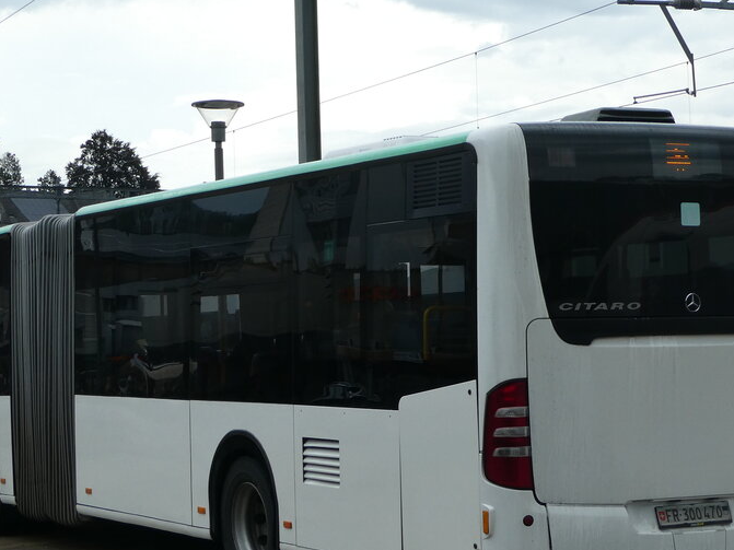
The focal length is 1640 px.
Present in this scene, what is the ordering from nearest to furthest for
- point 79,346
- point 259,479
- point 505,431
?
point 505,431, point 259,479, point 79,346

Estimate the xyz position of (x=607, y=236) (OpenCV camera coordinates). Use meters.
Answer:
(1.28, -0.20, 8.78)

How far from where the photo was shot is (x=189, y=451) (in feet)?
37.2

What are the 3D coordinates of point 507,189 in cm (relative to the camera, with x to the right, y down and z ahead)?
(72, -44, 849)

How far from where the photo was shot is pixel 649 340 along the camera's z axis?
8.81m

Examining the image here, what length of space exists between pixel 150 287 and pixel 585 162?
4319 millimetres

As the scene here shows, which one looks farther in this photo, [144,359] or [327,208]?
[144,359]

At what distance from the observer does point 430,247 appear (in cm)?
889

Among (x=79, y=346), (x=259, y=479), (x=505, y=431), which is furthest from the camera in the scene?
(x=79, y=346)

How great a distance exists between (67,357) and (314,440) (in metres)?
4.12

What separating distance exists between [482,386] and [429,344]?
0.52 meters

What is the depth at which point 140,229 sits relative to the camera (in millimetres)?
12226

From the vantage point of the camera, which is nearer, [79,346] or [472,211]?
[472,211]

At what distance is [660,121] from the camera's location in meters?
9.46

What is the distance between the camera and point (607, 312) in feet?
28.7

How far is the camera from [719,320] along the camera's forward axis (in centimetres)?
903

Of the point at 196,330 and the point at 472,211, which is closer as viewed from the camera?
the point at 472,211

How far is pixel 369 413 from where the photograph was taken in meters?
9.30

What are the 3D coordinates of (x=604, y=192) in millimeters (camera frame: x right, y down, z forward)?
(1265, -438, 8791)

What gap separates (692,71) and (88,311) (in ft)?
52.0

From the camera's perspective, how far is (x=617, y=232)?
8.80 m

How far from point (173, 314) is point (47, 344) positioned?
2439mm

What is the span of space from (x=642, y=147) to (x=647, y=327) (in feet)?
3.25
